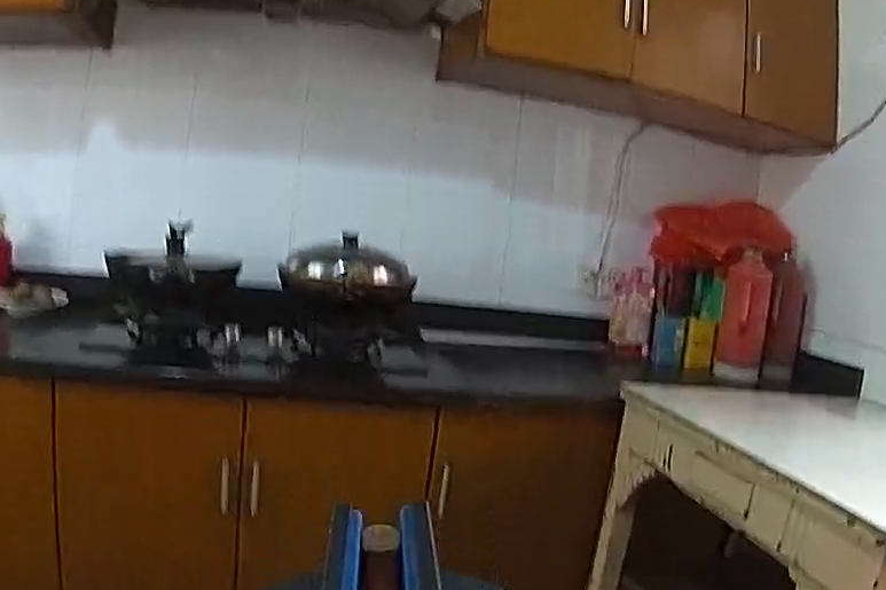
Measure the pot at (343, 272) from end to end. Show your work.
Real size ≈ 28.5 cm
Edges: (280, 265), (409, 271)
Size in pixels = sqrt((409 - 280)^2 + (271 - 265)^2) = 129 px
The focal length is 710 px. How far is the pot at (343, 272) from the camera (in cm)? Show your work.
Distance from the camera = focal length * real size / size in pixels = 710 * 28.5 / 129 = 156.9 cm
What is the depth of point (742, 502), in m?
0.99
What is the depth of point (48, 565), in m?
1.31
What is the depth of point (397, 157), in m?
1.85
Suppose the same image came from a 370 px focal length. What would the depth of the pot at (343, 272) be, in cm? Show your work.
Distance from the camera = focal length * real size / size in pixels = 370 * 28.5 / 129 = 81.7 cm
